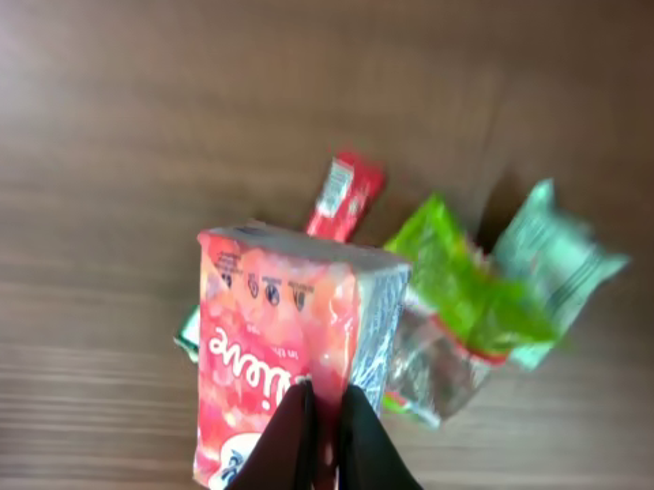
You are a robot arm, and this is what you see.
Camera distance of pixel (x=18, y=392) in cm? The camera is 31.6 cm from pixel (x=18, y=392).
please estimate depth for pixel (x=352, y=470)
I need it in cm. Close to 6.2 cm.
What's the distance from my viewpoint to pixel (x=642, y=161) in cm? Estimated at 31.2 cm.
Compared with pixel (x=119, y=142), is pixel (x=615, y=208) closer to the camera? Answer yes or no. No
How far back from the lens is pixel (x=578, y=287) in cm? I'd estimate 28.0 cm.
